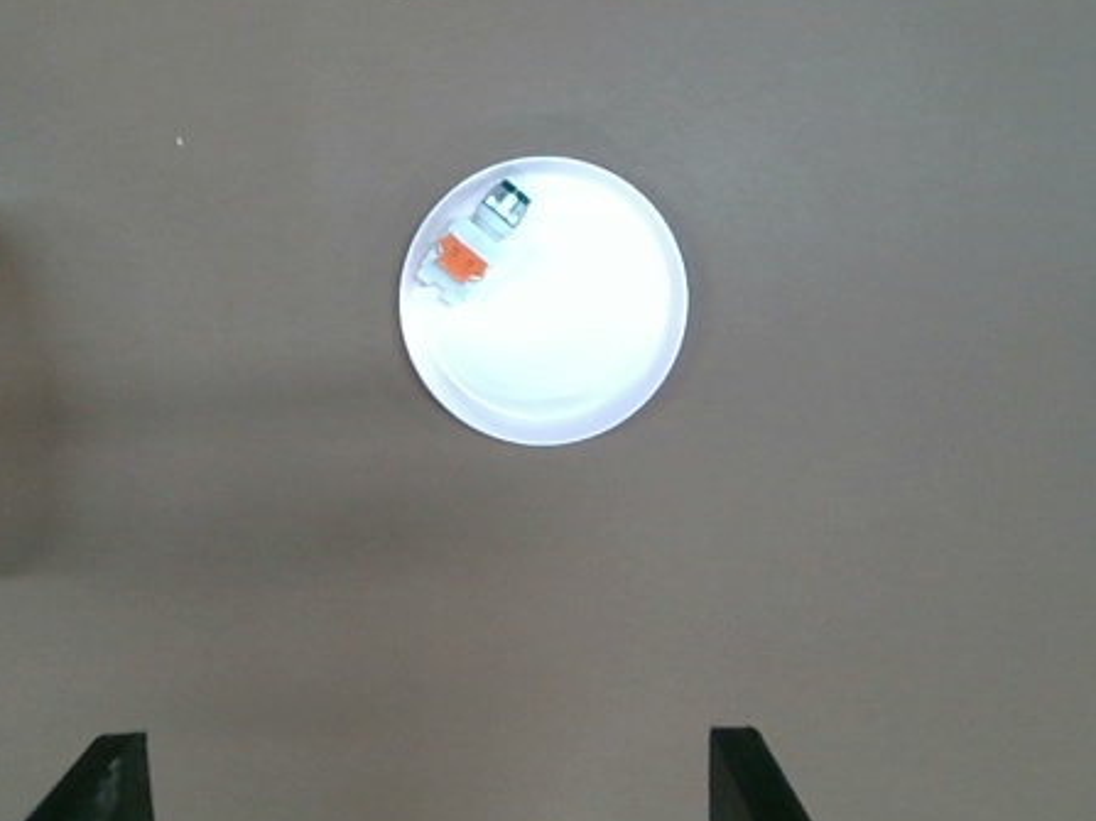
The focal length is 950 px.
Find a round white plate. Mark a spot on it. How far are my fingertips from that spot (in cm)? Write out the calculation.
Where the fingertips would meet: at (431, 748), depth ≈ 16.4 cm
Round white plate: at (555, 349), depth ≈ 62.5 cm
Ahead = object depth - fingertip depth = 62.5 - 16.4 = 46.1 cm
Right of the fingertips ≈ 5.1 cm
Down from the fingertips ≈ -9.5 cm
Straight-line distance = √(ahead² + right² + down²) = √(46.1² + 5.1² + (-9.5)²) = 47.3 cm
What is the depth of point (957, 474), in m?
0.636
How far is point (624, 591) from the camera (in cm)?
65.3
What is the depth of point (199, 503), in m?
0.649
